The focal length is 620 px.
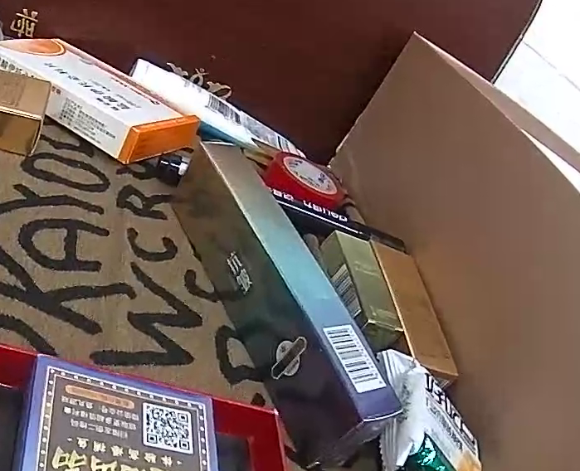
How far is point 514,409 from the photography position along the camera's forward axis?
0.848ft

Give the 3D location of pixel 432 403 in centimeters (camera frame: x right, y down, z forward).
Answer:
(5.8, 6.3, 23.4)

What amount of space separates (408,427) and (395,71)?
0.829 feet

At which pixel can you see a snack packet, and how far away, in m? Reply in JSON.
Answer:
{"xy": [433, 452], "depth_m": 0.210}

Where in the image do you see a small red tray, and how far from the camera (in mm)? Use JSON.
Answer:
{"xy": [2, 371], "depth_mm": 166}

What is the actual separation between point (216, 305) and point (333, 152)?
22.5 centimetres

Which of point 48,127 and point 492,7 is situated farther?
point 492,7

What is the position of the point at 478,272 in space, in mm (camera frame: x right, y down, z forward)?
(94, 15, 298)

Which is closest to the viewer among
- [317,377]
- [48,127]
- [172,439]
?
[172,439]

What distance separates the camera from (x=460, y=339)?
0.973 ft

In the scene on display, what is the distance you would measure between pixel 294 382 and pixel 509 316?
0.115m

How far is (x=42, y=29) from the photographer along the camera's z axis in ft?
1.149

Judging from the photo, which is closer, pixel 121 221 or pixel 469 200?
pixel 121 221

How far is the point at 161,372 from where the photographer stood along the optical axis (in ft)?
0.692

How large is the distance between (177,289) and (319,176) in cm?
15.0

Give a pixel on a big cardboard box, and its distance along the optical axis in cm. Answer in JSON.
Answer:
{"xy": [558, 304], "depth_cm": 25.4}

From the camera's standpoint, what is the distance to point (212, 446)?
0.168 metres

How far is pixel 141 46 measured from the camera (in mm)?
373

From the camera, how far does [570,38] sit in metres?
0.491

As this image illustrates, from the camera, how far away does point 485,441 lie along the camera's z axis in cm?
26.5
